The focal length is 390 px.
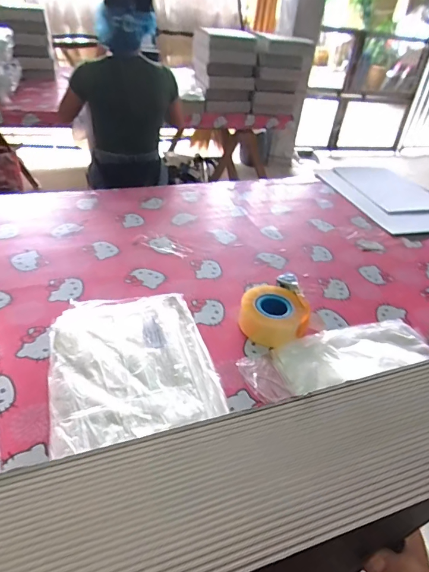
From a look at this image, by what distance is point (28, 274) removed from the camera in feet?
2.78

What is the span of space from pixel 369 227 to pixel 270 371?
0.68 m

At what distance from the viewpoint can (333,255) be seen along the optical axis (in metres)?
1.03

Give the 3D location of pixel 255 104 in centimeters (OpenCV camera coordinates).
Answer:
(22.8, -99.7, 213.8)

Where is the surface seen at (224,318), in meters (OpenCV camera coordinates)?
(0.021, 0.066, 0.796)

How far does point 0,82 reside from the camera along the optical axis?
69.85 inches

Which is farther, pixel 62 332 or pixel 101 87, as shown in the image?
pixel 101 87

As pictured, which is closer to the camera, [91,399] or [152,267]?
[91,399]

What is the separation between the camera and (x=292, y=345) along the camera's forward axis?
2.383ft

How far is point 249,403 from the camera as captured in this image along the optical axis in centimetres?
64.0

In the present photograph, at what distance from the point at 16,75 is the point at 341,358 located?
81.00 inches

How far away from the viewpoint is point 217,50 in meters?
1.88

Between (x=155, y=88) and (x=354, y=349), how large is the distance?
122.2 cm

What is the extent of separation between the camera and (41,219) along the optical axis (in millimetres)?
1029

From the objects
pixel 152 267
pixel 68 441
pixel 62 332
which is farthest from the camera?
pixel 152 267

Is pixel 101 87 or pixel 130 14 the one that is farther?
pixel 101 87

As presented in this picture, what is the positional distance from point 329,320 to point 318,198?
2.036 ft

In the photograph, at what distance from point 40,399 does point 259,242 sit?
664 mm

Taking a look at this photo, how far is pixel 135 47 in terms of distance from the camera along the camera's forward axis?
131.2cm

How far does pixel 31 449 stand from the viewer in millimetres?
546

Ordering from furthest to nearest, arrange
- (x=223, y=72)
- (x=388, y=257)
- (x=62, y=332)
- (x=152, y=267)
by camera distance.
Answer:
(x=223, y=72) → (x=388, y=257) → (x=152, y=267) → (x=62, y=332)

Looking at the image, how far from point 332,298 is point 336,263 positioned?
156mm

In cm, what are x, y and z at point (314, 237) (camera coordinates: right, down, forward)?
(28.4, -13.7, 109.9)
